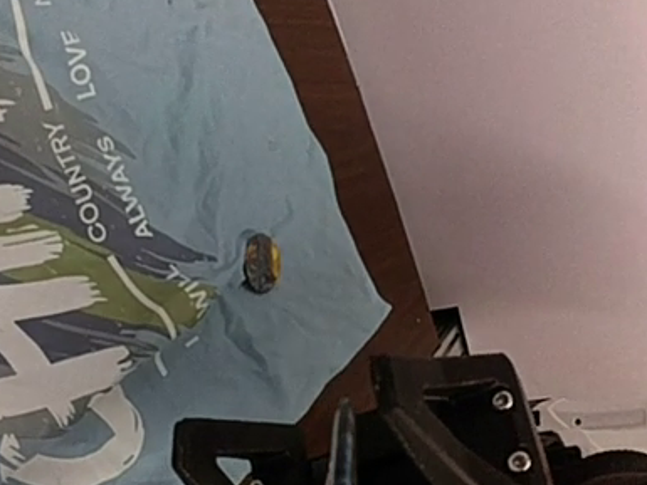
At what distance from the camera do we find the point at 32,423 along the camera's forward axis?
0.719ft

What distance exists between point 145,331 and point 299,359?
0.536 feet

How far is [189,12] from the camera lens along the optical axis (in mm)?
403

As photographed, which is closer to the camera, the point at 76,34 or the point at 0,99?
the point at 0,99

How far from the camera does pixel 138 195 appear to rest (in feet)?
1.087

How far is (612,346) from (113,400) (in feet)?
1.926

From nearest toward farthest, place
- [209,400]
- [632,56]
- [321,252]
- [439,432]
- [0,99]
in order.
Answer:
1. [439,432]
2. [0,99]
3. [209,400]
4. [321,252]
5. [632,56]

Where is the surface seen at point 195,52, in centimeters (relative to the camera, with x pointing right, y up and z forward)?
(-9.6, 14.2, 40.1)

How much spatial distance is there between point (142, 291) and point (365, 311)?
257 millimetres

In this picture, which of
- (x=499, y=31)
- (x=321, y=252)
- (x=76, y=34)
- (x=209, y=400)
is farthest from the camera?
(x=499, y=31)

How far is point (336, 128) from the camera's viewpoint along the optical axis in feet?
1.869

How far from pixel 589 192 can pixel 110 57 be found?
521 mm

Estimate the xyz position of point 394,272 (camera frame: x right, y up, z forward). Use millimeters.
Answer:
(76, -33, 609)

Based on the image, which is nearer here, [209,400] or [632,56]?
[209,400]

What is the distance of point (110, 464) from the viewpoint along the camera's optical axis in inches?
10.62

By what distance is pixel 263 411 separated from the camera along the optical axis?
379 millimetres

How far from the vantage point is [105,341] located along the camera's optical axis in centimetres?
26.8

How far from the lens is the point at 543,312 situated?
66.4 centimetres

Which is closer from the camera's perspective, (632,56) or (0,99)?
(0,99)

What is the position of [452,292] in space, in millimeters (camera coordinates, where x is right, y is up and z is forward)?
(167, -65, 713)

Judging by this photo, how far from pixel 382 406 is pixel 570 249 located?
0.584 m

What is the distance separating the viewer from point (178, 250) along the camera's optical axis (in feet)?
1.141

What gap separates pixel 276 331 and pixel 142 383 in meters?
0.129
